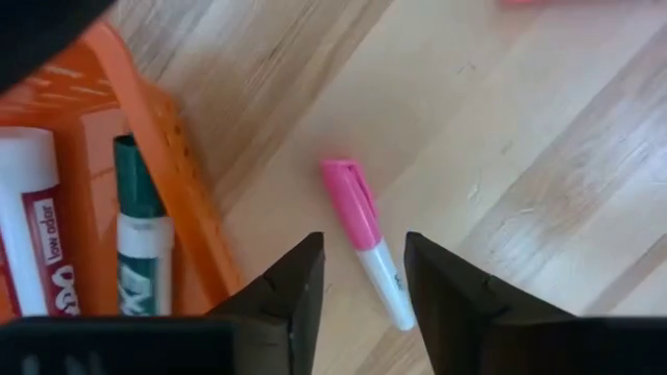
Judge whether point (573, 75) lies more than 9 centimeters away from the camera. Write 1 for yes and 0 for no.

1

Which of point (469, 331) and point (198, 144) is at the greater distance from the camera? Answer in a sentence.

That's point (198, 144).

Is the distance from the camera to point (556, 83) smaller than the distance from the camera to point (616, 179)? Write 1 for yes and 0 for no.

1

Which is the closer of the two, point (104, 34) or point (203, 32)? Tell me briefly.

Point (104, 34), by the look of it.

Can you estimate how far point (573, 75) is from point (198, 144)? Answer in a sentence.

My estimate is 14.6 centimeters.

Roughly how far is point (556, 83) from point (203, 32) in the actual scene? Answer in a sentence.

My estimate is 13.2 centimeters.

